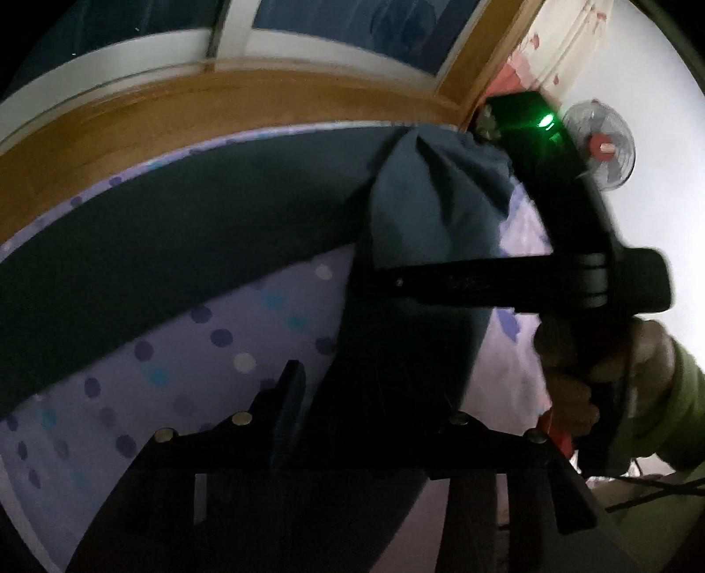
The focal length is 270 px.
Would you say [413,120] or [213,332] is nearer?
[213,332]

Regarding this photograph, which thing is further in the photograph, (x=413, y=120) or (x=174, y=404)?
(x=413, y=120)

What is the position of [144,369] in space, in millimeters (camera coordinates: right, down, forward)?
(-105, 36, 103)

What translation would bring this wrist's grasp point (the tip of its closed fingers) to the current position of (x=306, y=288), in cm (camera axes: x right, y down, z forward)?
(-2.8, -4.1, 3.2)

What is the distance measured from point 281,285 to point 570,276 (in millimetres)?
151

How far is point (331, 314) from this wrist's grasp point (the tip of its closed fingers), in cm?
4.1

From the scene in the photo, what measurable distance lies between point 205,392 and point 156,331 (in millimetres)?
44

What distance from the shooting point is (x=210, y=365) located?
120mm

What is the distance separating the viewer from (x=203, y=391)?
11.2cm

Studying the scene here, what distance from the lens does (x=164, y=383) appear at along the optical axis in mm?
105

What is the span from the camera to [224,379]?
120mm

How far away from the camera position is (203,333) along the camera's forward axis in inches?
5.02

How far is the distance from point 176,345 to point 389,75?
62.0 centimetres

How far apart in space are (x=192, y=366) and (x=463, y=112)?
88.8cm

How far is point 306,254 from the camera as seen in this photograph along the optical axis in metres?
0.178

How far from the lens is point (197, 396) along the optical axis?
0.360 feet

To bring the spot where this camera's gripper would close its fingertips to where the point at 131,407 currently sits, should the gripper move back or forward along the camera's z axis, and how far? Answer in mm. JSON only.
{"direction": "back", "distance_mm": 40}

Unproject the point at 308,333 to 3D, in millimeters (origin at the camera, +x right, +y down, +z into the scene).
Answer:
(-24, 20, 149)

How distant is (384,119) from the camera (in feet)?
1.290

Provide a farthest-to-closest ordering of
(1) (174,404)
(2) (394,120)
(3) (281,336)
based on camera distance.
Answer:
(2) (394,120), (3) (281,336), (1) (174,404)

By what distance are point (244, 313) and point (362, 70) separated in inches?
19.32

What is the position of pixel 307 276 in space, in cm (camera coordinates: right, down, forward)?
(-2.8, -1.4, 16.8)

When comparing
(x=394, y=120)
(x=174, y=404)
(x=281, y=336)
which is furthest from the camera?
(x=394, y=120)

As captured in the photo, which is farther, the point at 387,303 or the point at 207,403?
the point at 387,303

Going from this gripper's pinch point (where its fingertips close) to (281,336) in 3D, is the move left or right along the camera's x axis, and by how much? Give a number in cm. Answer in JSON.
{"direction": "left", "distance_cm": 3.8}

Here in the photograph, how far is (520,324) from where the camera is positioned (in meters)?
0.241
